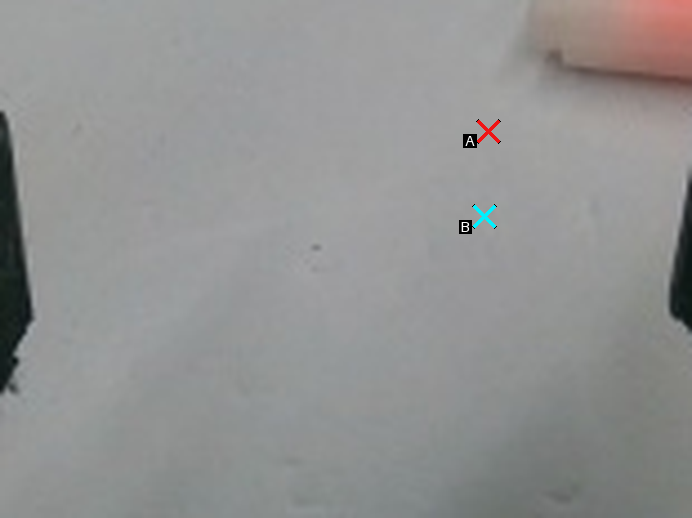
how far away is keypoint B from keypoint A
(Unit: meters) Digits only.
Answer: 0.019
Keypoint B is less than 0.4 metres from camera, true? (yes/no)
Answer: yes
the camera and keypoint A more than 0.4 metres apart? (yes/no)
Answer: no
